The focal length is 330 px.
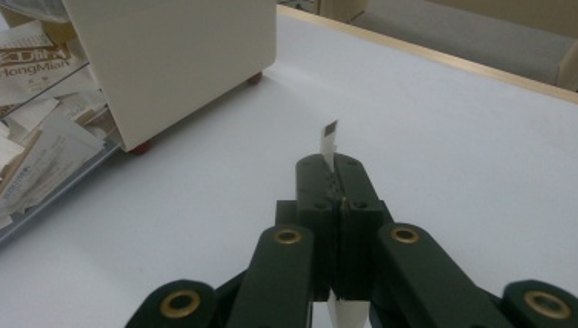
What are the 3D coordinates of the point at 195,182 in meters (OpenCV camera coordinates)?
(-0.063, 0.013, 0.229)

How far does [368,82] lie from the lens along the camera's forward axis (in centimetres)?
32.2

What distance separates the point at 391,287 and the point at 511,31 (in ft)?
7.101

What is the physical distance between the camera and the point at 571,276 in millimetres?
191

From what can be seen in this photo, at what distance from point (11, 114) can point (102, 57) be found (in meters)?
0.070

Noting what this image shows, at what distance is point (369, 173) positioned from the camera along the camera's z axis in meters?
0.241

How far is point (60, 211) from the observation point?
0.689ft

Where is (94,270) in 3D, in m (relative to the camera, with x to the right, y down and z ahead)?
(-0.107, 0.058, 0.185)

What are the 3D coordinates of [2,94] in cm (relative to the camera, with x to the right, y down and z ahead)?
(-17.1, -4.1, 19.9)

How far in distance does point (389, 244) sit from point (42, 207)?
20.8 centimetres

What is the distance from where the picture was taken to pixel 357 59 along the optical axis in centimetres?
35.3

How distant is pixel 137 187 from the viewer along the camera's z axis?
0.738 feet

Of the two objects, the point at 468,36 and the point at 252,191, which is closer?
the point at 252,191

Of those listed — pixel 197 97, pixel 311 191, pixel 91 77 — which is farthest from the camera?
pixel 197 97

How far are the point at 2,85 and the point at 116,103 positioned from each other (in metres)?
0.072

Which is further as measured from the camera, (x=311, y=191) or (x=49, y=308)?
(x=49, y=308)

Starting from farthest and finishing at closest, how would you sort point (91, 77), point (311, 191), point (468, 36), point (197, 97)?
1. point (468, 36)
2. point (197, 97)
3. point (91, 77)
4. point (311, 191)

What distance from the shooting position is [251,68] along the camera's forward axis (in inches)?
11.13

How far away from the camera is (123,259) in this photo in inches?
7.46

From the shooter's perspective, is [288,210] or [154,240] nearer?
[288,210]

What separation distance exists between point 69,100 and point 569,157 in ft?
1.197

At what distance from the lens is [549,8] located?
44.68 inches

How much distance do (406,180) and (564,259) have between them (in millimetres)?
102
